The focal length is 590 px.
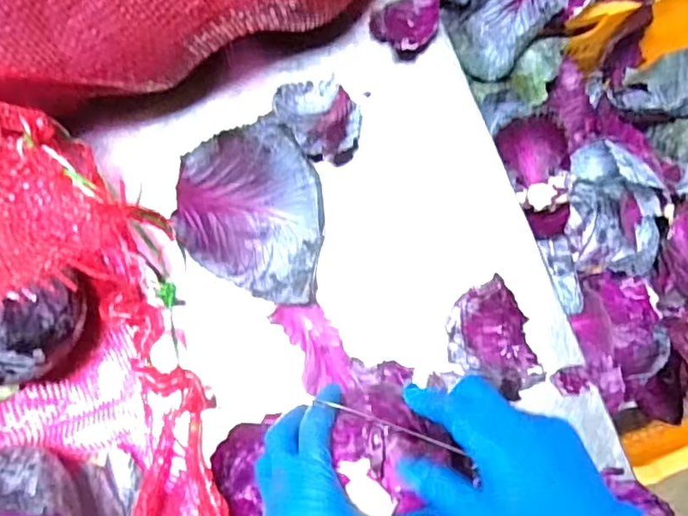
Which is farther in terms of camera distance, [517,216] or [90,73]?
[517,216]

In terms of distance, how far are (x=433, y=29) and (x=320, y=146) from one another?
15.7 centimetres

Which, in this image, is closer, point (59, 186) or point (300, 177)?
point (59, 186)

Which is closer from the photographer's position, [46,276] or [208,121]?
[46,276]

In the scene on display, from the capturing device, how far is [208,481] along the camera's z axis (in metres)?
0.45

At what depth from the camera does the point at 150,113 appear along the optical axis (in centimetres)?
55.5

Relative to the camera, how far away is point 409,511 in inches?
15.24

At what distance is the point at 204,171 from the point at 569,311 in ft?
1.42

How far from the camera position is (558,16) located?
73.2 centimetres

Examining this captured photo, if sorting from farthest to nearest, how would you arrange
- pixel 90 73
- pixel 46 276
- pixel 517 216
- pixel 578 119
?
pixel 578 119 > pixel 517 216 > pixel 90 73 > pixel 46 276

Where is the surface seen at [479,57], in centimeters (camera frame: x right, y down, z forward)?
(17.7, -26.2, 77.1)

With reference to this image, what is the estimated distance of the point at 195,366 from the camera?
516mm

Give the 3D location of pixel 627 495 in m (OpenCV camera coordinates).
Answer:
(0.231, 0.193, 0.476)

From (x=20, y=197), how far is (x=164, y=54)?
155 millimetres

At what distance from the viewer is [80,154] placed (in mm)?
480

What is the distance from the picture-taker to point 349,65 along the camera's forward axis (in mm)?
561

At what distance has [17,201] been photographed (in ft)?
1.34

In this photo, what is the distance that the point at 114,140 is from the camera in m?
0.56

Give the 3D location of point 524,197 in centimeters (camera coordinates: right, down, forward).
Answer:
(21.8, -7.3, 71.0)

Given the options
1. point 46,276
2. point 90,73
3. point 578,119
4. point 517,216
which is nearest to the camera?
point 46,276

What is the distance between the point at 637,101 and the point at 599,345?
1.342 ft

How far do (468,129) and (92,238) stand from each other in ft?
1.11

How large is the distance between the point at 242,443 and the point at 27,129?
0.942 feet
